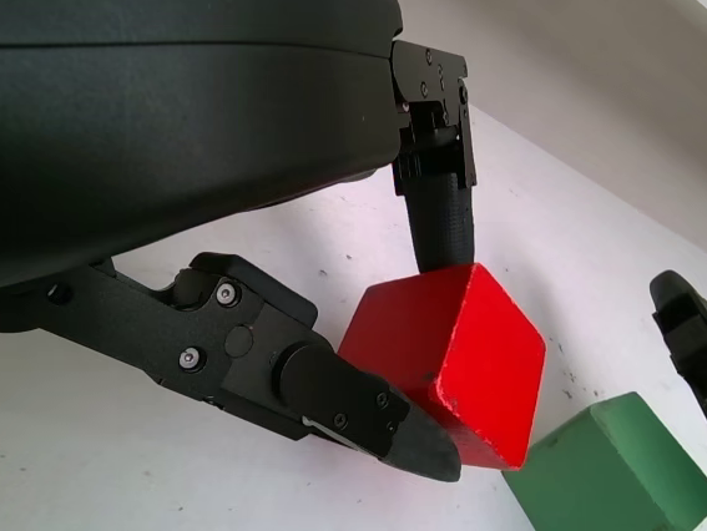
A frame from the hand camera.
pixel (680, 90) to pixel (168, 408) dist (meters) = 0.56
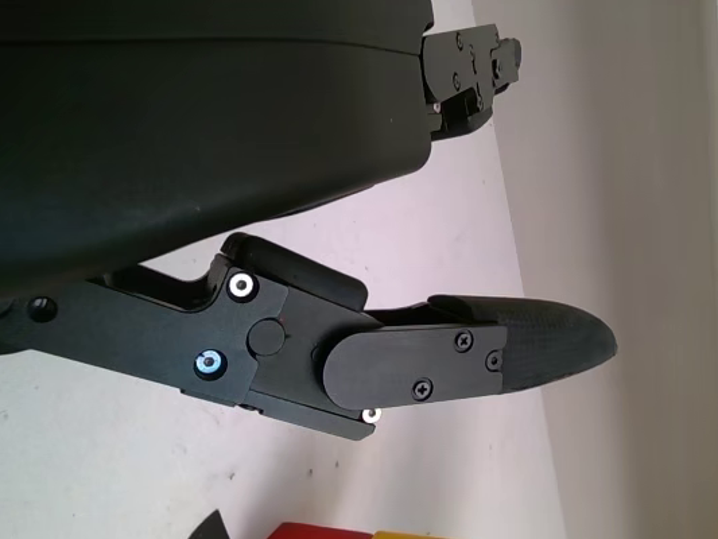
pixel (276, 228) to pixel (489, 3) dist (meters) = 0.33
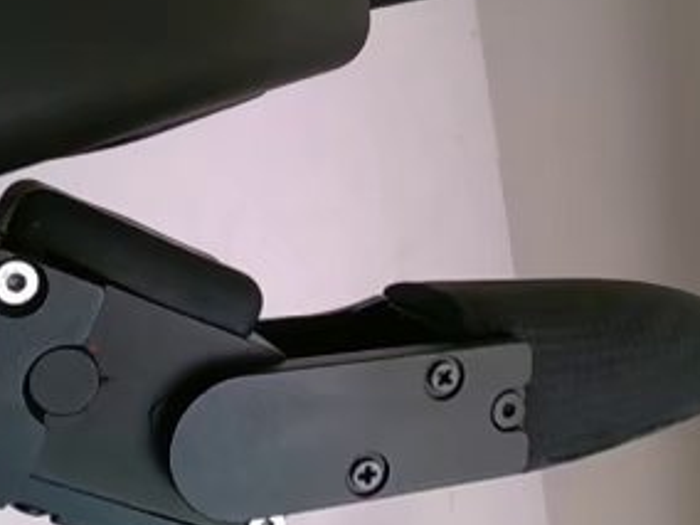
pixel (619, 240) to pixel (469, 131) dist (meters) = 0.10
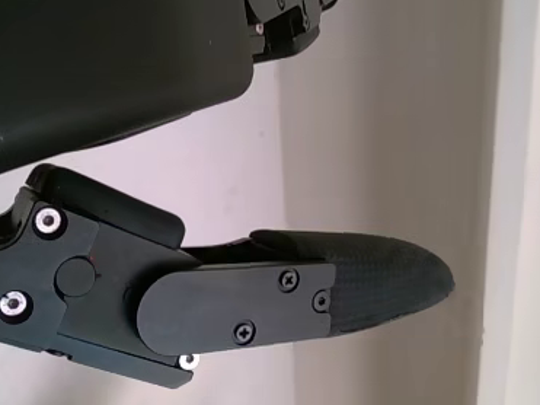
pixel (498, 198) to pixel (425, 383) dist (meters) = 0.20
